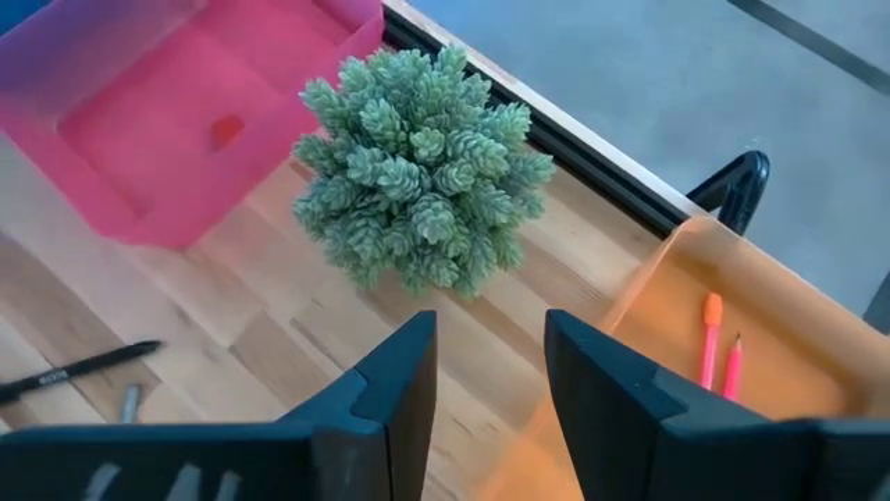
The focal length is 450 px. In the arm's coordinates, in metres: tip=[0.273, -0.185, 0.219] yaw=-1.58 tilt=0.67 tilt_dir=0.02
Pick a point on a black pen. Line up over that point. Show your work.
Black pen: at (131, 352)
Where the gripper would land: (475, 372)
Gap right in the picture: about -0.250 m
Gap up in the picture: about 0.011 m
Picture right, in the arm's axes = (cos(yaw), sin(yaw)) = (cos(-1.58), sin(-1.58)) = (-0.009, -1.000)
Picture up, in the arm's axes = (-sin(yaw), cos(yaw)) = (1.000, -0.009)
Move = gap right * picture right + gap up * picture up = -0.250 * (-0.009, -1.000) + 0.011 * (1.000, -0.009) = (0.013, 0.250) m
Target = tip + move = (0.273, -0.185) + (0.013, 0.250) = (0.286, 0.065) m
Length of the move = sqrt(0.013^2 + 0.250^2) = 0.250 m
Already lined up (within 0.02 m)? 0.250 >= 0.02, so no
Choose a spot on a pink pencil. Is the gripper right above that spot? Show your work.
Pink pencil: at (733, 366)
Where the gripper would land: (475, 372)
Gap right in the picture: about 0.187 m
Gap up in the picture: about 0.005 m
Picture right, in the arm's axes = (cos(yaw), sin(yaw)) = (cos(-1.58), sin(-1.58)) = (-0.009, -1.000)
Picture up, in the arm's axes = (-sin(yaw), cos(yaw)) = (1.000, -0.009)
Move = gap right * picture right + gap up * picture up = 0.187 * (-0.009, -1.000) + 0.005 * (1.000, -0.009) = (0.003, -0.187) m
Target = tip + move = (0.273, -0.185) + (0.003, -0.187) = (0.276, -0.372) m
Length of the move = sqrt(0.003^2 + (-0.187)^2) = 0.187 m
Lined up (within 0.02 m)? 0.187 >= 0.02, so no
